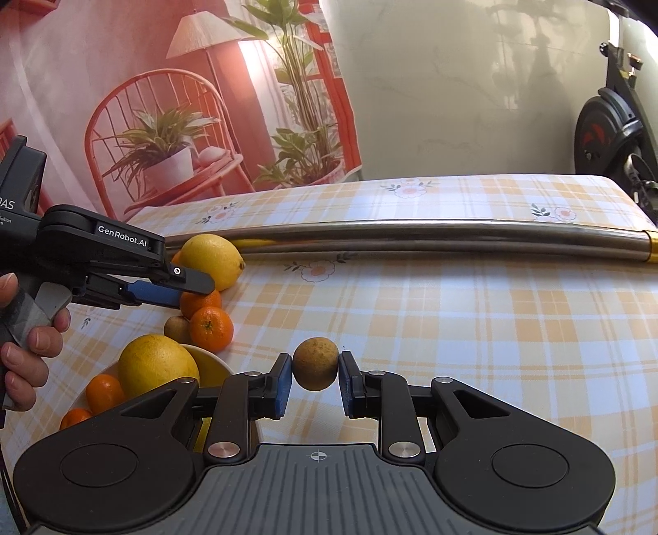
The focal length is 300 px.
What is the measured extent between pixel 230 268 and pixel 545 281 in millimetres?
268

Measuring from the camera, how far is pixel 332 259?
0.282 metres

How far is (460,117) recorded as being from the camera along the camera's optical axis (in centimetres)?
101.4

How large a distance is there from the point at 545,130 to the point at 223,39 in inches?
49.51

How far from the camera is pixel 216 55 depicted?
0.640 meters

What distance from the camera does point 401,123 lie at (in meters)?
1.109

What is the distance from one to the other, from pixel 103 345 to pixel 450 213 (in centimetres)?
39.9

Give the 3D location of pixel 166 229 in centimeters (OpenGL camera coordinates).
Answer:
(-24.3, 9.6, -46.1)

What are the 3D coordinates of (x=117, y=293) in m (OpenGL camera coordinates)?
(-0.167, -0.005, -0.223)

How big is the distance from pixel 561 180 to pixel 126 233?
1.553 ft

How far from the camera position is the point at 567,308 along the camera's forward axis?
6.59 inches

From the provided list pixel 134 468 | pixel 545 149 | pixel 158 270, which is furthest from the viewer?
pixel 545 149

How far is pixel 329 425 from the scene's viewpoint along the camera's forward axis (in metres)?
0.168

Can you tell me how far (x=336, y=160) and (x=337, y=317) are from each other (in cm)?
97.7

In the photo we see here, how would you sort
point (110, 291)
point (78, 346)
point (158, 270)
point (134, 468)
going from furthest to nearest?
1. point (78, 346)
2. point (110, 291)
3. point (158, 270)
4. point (134, 468)

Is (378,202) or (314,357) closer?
(314,357)

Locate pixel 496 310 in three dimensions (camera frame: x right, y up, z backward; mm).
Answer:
(129, -16, -190)

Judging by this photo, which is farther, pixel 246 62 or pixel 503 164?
pixel 503 164

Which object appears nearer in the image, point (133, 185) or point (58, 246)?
point (58, 246)

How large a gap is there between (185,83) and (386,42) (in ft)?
2.591

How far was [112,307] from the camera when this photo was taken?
223 mm

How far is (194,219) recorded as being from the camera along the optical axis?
1.480 ft

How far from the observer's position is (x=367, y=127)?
1126 millimetres
